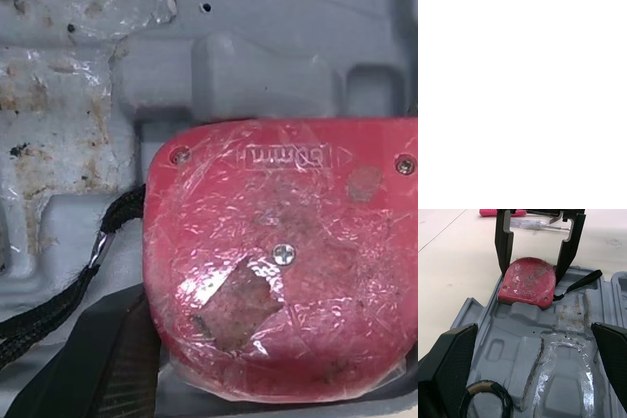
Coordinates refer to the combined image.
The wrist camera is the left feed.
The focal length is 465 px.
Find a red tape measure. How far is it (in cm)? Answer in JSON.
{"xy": [285, 270], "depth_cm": 8.8}
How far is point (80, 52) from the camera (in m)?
0.104
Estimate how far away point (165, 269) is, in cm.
9.0
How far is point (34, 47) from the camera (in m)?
0.103
